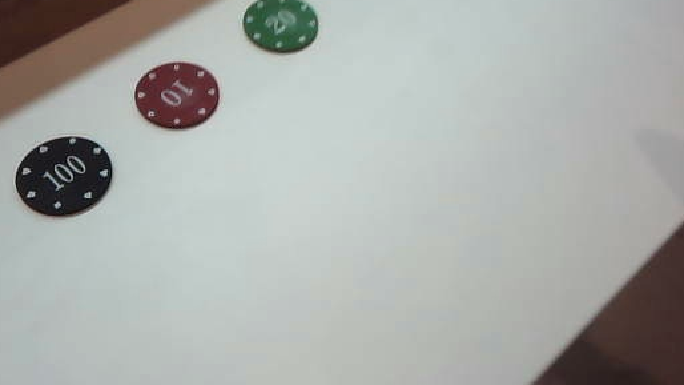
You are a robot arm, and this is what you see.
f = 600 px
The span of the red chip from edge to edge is 4 cm.
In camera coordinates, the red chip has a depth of 28 cm.
